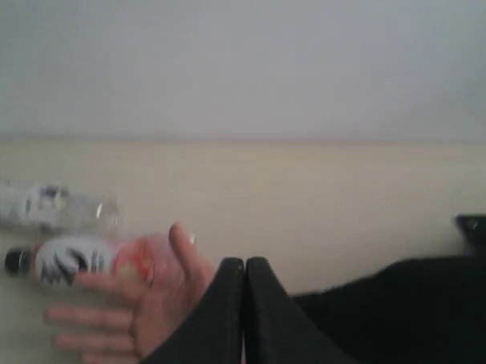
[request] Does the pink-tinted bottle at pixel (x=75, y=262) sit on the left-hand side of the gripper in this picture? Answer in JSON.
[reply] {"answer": true}
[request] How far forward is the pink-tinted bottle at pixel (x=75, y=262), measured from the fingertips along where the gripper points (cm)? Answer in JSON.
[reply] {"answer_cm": 26.4}
